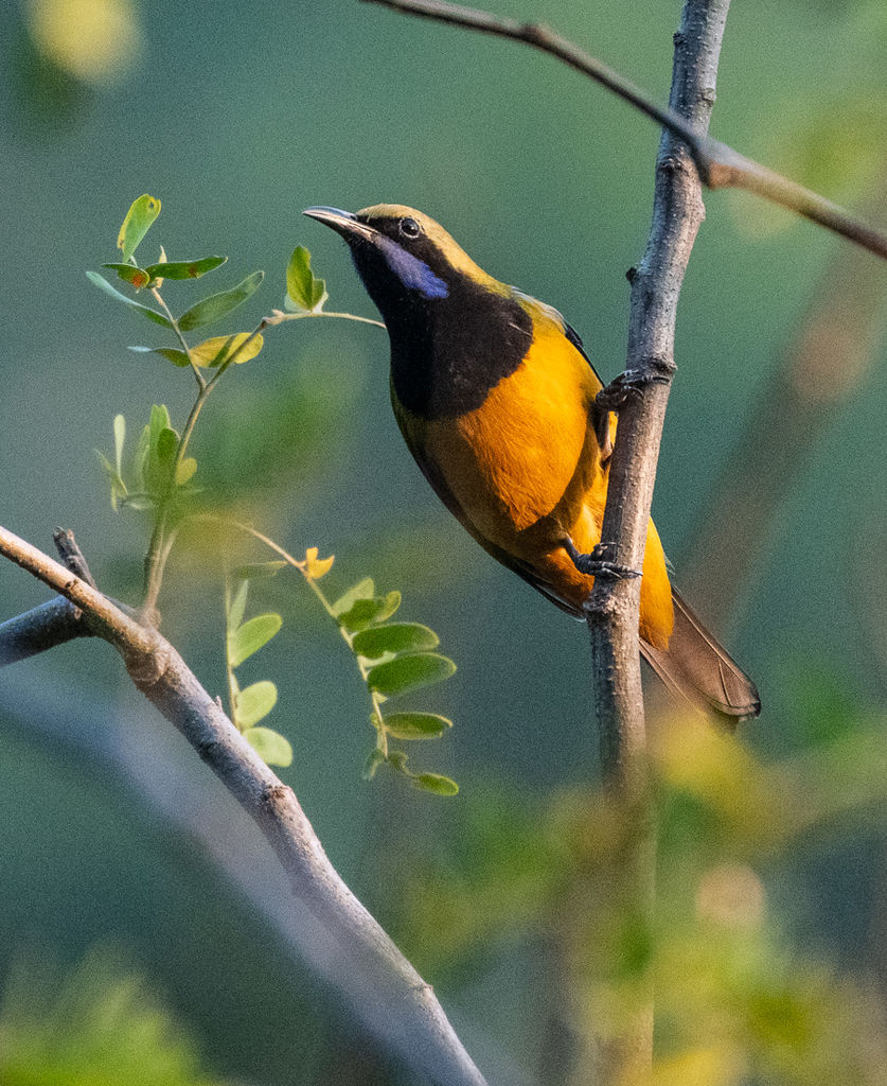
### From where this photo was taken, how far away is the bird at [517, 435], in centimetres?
45.9 cm.

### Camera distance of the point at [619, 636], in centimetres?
36.9 cm.

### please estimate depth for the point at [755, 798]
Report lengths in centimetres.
25.0 cm.

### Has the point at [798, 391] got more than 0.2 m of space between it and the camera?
Yes.

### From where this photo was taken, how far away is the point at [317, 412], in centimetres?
31.8 cm.

